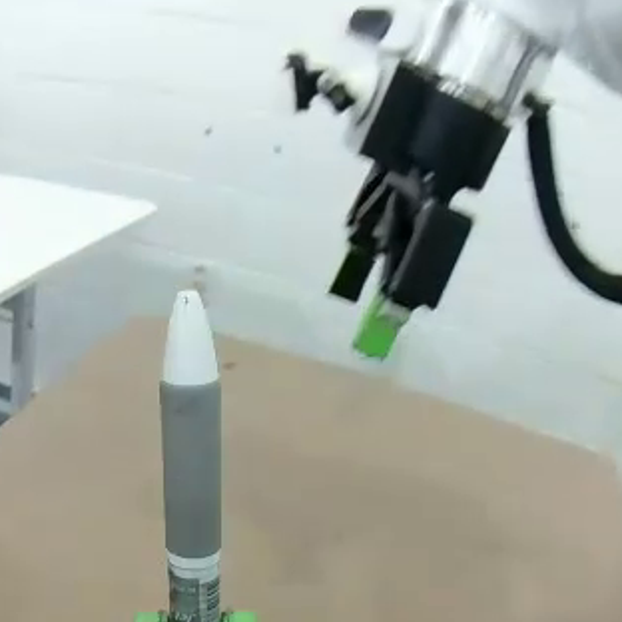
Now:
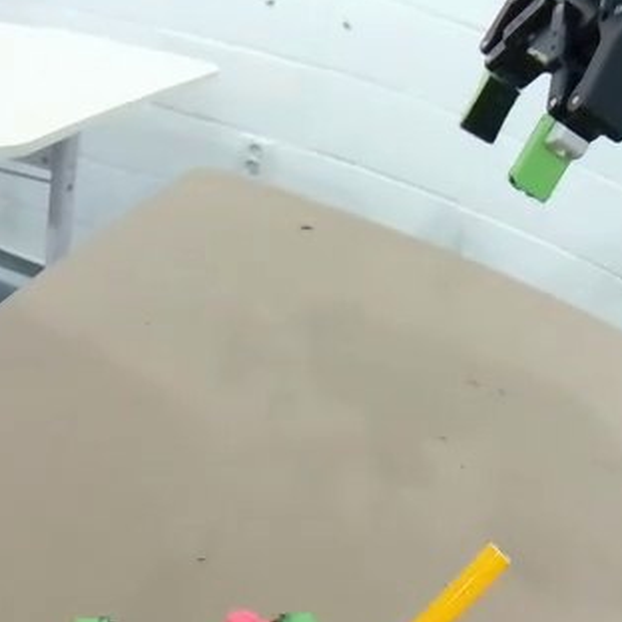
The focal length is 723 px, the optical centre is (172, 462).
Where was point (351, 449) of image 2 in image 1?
[263, 557]
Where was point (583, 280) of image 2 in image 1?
[515, 367]
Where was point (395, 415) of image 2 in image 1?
[301, 526]
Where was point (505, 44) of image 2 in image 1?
[359, 223]
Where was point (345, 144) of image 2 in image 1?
[284, 260]
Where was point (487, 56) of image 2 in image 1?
[350, 230]
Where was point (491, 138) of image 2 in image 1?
[355, 298]
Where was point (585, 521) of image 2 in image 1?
[464, 598]
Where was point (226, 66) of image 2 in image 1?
[170, 193]
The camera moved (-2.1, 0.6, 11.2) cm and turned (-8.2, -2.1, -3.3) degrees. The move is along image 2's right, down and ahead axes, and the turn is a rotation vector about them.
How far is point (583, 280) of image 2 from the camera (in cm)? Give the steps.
Match in image 1: (515, 367)
Lens distortion: too large to triangulate
Depth by eye ~ 139.4 cm
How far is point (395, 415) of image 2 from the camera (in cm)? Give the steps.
Match in image 1: (301, 526)
Lens distortion: too large to triangulate
Depth by eye ~ 44.0 cm
